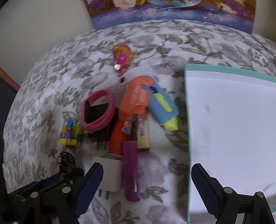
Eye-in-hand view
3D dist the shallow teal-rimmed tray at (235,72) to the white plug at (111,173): 25.1 centimetres
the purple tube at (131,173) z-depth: 14.2 centimetres
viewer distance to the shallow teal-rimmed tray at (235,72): 16.3 centimetres
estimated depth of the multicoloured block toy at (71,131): 18.0 centimetres
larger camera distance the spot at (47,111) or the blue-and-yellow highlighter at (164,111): the spot at (47,111)
